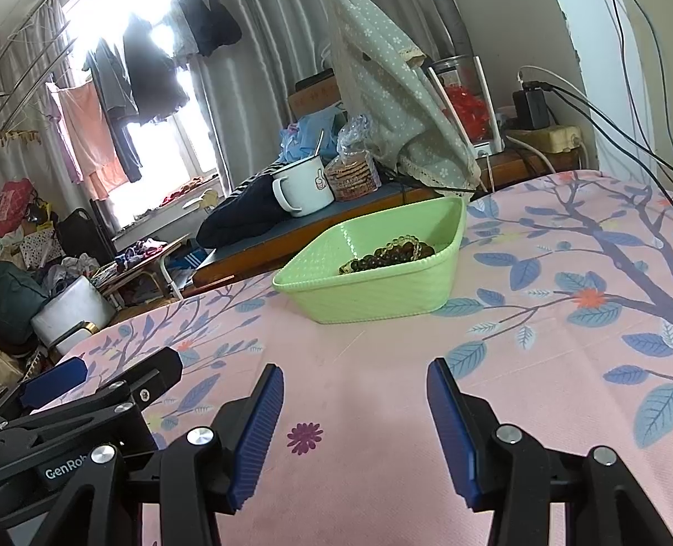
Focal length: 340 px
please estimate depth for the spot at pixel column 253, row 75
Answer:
Measured from the camera, the spot at pixel column 253, row 75 is 1423 mm away.
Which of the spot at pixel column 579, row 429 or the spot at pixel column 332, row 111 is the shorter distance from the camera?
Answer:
Depth-wise, of the spot at pixel column 579, row 429 and the spot at pixel column 332, row 111, the nearer is the spot at pixel column 579, row 429.
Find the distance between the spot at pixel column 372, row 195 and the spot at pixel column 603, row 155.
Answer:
Measured point to point, the spot at pixel column 372, row 195 and the spot at pixel column 603, row 155 are 380 mm apart.
